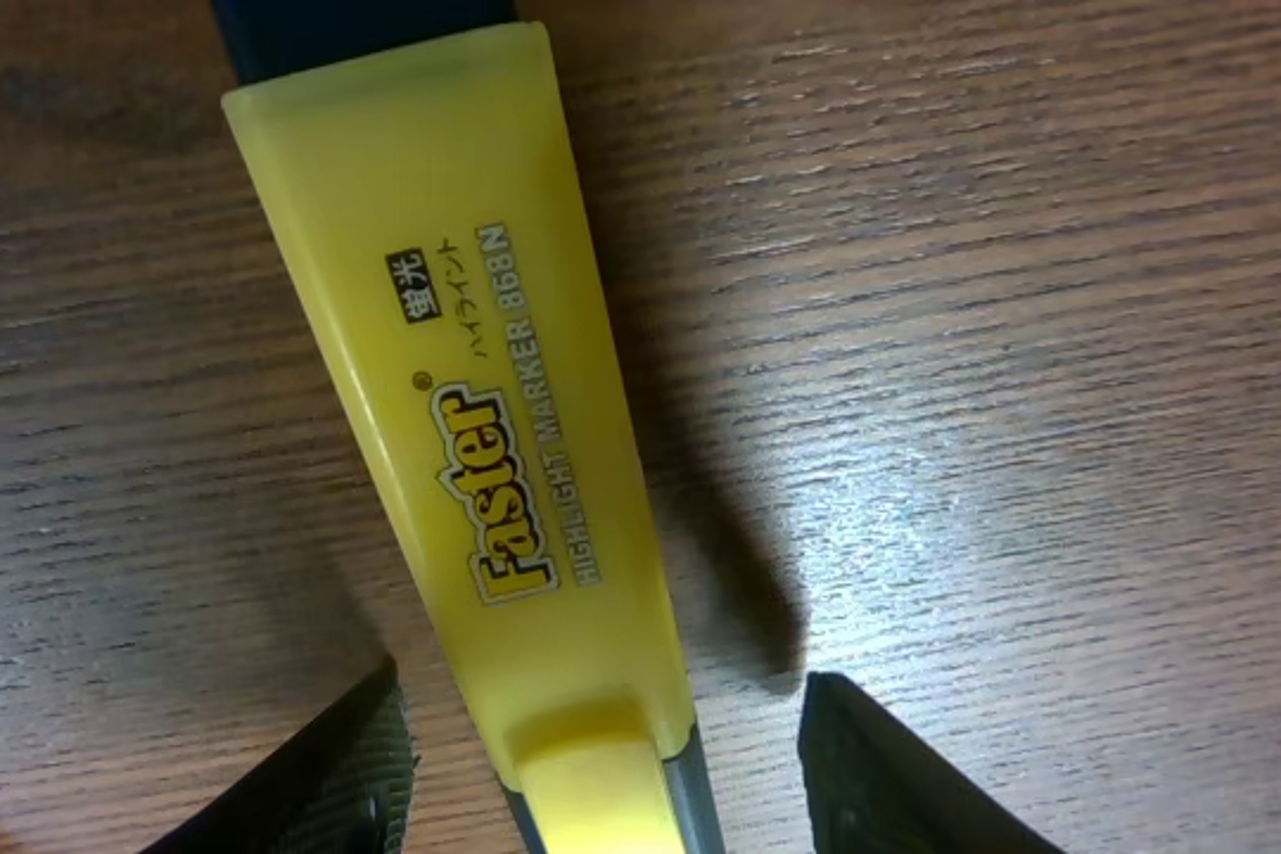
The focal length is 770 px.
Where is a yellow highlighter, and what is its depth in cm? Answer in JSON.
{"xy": [392, 107], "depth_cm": 6.0}
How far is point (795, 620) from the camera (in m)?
0.10
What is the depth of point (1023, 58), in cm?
7.4
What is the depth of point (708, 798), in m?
0.09
